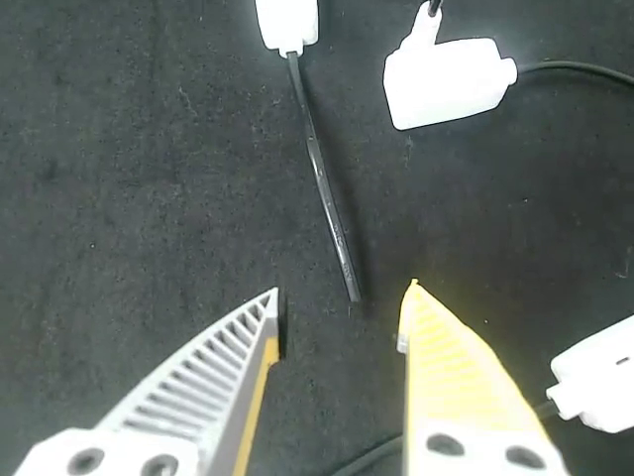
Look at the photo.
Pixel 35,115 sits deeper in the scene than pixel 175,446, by 159 mm.
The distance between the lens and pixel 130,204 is 212 mm.
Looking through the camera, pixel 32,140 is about 228 mm away.
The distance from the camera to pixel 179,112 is 223 mm.
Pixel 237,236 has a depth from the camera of 202 mm.
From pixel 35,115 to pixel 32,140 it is 14 mm.
